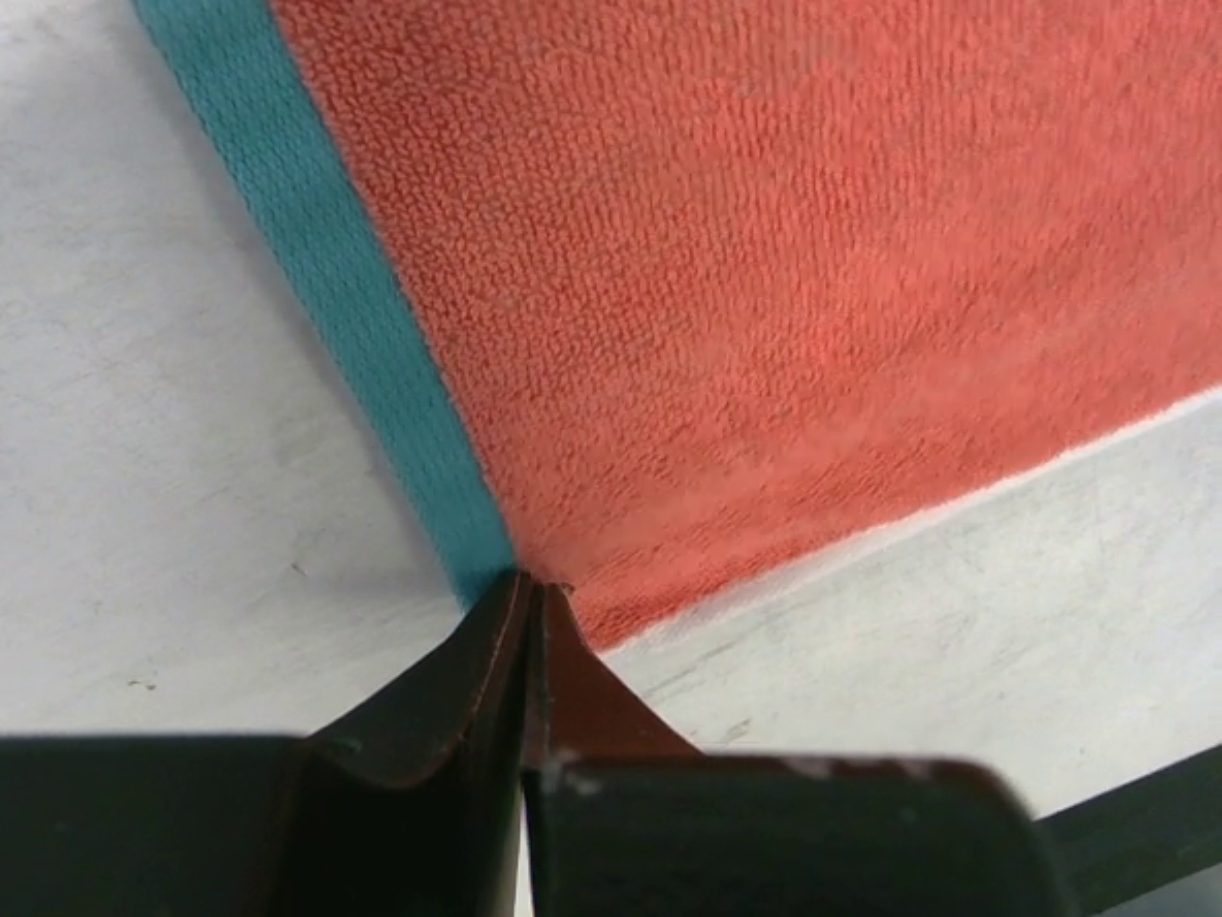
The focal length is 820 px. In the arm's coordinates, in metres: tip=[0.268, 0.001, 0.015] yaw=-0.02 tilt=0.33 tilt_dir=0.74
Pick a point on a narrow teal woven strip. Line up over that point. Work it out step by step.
Narrow teal woven strip: pixel (223, 50)
Where the gripper would land: (524, 580)
Offset right in the image ~ -0.033 m
Offset up in the image ~ 0.090 m
Image right, in the arm's axes = (cos(yaw), sin(yaw)) = (cos(-0.02), sin(-0.02)) = (1.000, -0.020)
Image up, in the arm's axes = (-sin(yaw), cos(yaw)) = (0.020, 1.000)
Move = offset right * image right + offset up * image up = -0.033 * (1.000, -0.020) + 0.090 * (0.020, 1.000) = (-0.031, 0.091) m
Target = tip + move = (0.268, 0.001) + (-0.031, 0.091) = (0.237, 0.092) m
Distance to move = sqrt((-0.031)**2 + 0.091**2) = 0.096 m
Lined up before moving (within 0.02 m)? 0.096 >= 0.02, so no
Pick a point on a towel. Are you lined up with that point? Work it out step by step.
Towel: pixel (760, 277)
Where the gripper would land: (524, 580)
Offset right in the image ~ 0.038 m
Offset up in the image ~ 0.057 m
Image right, in the arm's axes = (cos(yaw), sin(yaw)) = (cos(-0.02), sin(-0.02)) = (1.000, -0.020)
Image up, in the arm's axes = (-sin(yaw), cos(yaw)) = (0.020, 1.000)
Move = offset right * image right + offset up * image up = 0.038 * (1.000, -0.020) + 0.057 * (0.020, 1.000) = (0.039, 0.056) m
Target = tip + move = (0.268, 0.001) + (0.039, 0.056) = (0.307, 0.057) m
Distance to move = sqrt(0.039**2 + 0.056**2) = 0.068 m
Lined up (within 0.02 m)? 0.068 >= 0.02, so no
